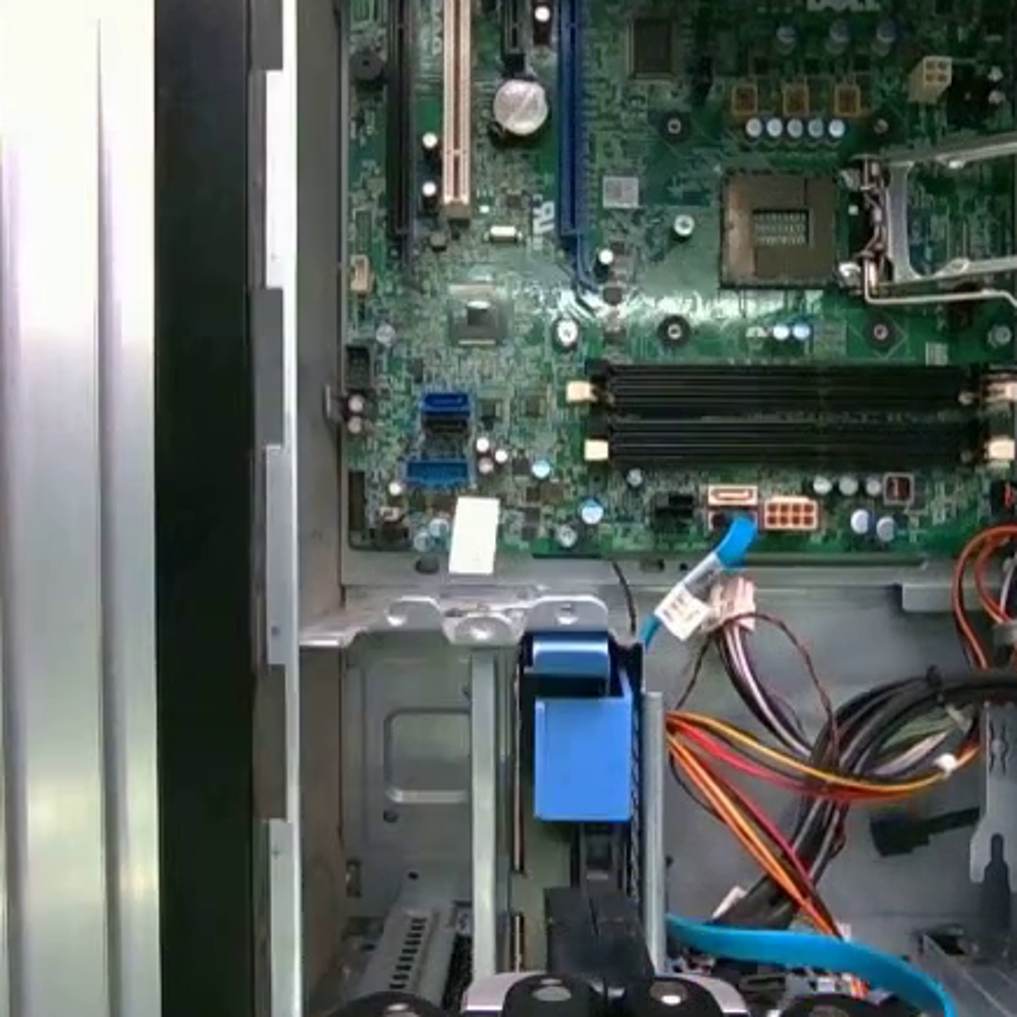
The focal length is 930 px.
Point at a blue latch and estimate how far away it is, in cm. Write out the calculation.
Pixel: (583, 695)
Edge pixels: (577, 636), (587, 820)
Apparent size = sqrt((587 - 577)^2 + (820 - 636)^2) = 184 px
Real size ≈ 4.0 cm
Depth = focal length * real size / apparent size = 930 * 4.0 / 184 = 20.2 cm
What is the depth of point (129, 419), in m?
0.358
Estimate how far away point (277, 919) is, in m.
0.189
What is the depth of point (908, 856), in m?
0.354
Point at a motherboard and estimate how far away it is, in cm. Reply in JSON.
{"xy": [618, 337], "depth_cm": 33.5}
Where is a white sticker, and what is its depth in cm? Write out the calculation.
Pixel: (473, 531)
Edge pixels: (471, 573), (478, 498)
Apparent size = sqrt((478 - 471)^2 + (573 - 498)^2) = 75 px
Real size ≈ 2.4 cm
Depth = focal length * real size / apparent size = 930 * 2.4 / 75 = 29.8 cm
